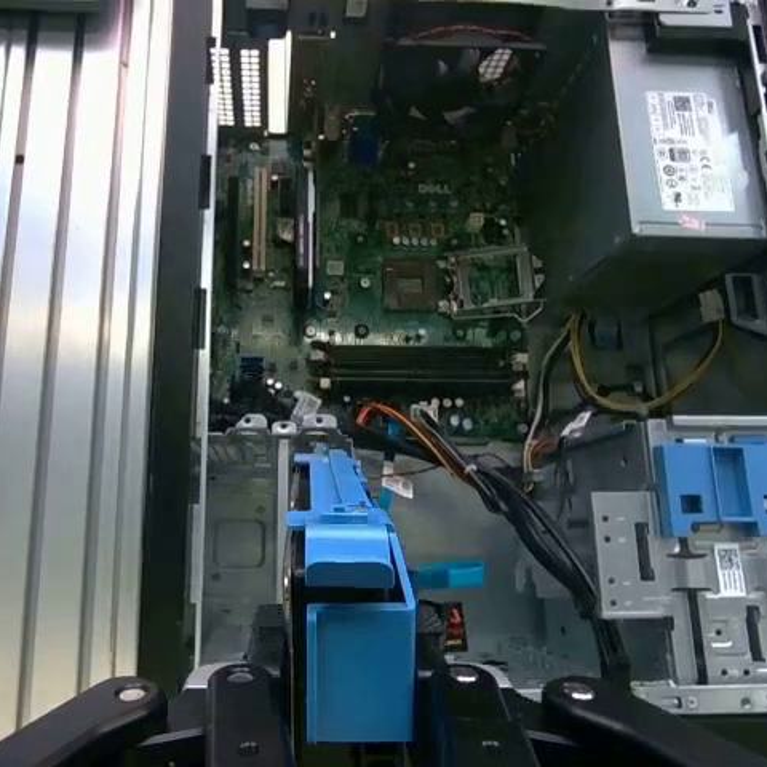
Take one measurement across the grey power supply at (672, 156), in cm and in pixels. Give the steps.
True size ≈ 15.7 cm
Edge pixels: (523, 185), (754, 141)
Apparent size = √((754 − 523)² + (185 − 141)²) = 235 px
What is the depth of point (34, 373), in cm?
47.9
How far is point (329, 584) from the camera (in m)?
0.123
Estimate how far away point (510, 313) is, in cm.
47.2
